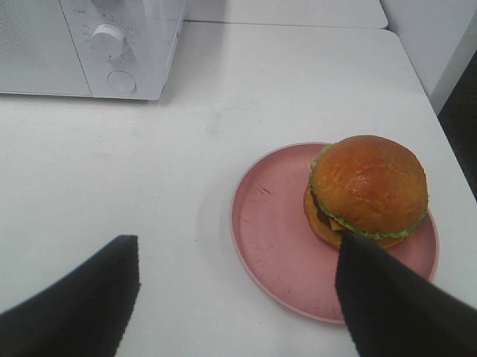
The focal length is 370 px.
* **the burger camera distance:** 32 cm
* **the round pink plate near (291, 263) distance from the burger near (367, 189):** 11 cm
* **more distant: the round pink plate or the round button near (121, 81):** the round button
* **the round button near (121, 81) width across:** 4 cm
